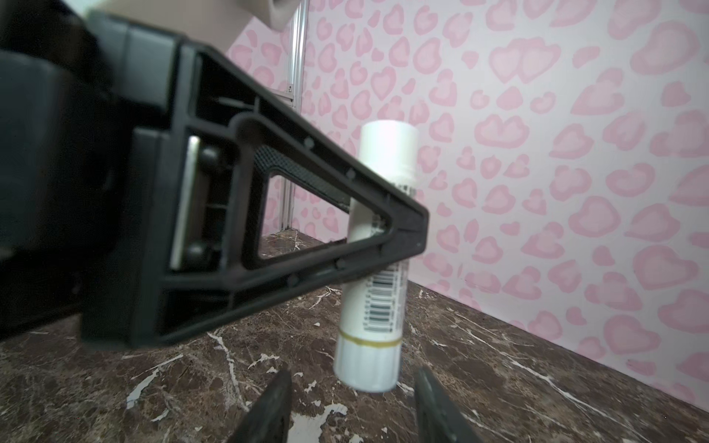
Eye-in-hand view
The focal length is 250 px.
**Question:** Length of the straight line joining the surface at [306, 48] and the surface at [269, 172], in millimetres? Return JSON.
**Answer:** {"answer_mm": 836}

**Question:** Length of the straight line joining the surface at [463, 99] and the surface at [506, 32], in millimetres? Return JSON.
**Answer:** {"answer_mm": 133}

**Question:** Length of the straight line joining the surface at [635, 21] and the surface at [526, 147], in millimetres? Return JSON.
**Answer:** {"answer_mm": 226}

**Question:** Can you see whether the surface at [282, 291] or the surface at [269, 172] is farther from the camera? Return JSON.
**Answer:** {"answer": "surface at [269, 172]"}

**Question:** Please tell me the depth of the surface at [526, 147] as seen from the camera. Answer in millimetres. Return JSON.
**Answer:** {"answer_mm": 513}

